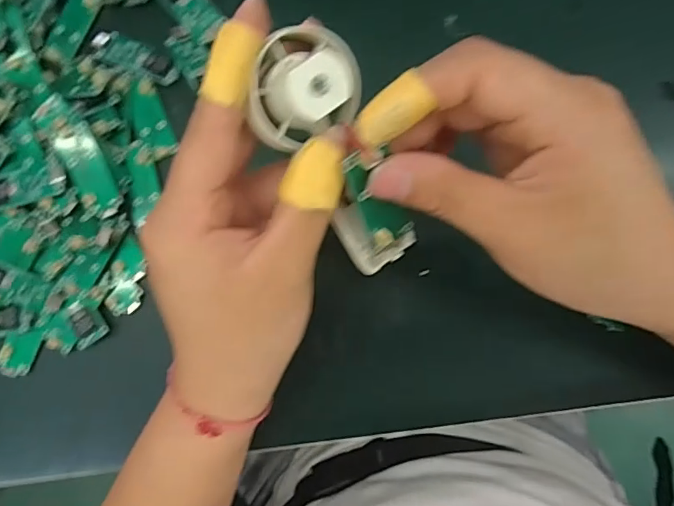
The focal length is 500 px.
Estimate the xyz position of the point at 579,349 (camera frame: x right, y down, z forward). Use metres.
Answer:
(0.137, 0.055, 0.292)

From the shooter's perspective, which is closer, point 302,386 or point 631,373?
point 631,373

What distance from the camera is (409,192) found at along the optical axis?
16.9cm

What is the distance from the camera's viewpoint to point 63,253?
0.854 feet

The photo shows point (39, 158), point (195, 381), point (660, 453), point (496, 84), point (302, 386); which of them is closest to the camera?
point (496, 84)

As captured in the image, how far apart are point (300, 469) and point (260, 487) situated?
0.05 meters

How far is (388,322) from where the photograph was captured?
0.33 meters

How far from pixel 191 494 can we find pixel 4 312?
6.13 inches

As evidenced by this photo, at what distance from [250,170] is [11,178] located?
15.3 centimetres

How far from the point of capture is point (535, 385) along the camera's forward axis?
0.986ft

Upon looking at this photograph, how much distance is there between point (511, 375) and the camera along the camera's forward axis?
307mm

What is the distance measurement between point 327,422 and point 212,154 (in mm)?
210

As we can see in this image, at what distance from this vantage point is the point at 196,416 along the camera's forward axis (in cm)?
18.6

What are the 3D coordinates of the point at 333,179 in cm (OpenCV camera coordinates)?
(-0.1, -2.4, 16.6)

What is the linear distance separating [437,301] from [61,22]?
28.3cm

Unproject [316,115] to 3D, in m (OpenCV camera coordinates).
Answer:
(-0.007, -0.043, 0.157)

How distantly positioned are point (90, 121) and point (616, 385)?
32.0cm

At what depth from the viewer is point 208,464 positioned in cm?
19.8

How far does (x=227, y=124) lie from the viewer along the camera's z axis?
0.506 ft

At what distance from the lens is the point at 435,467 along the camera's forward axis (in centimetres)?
31.1

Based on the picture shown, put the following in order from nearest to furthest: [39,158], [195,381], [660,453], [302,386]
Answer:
[195,381]
[39,158]
[302,386]
[660,453]

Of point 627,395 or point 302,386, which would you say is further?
point 302,386

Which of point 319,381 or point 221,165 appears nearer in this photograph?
point 221,165
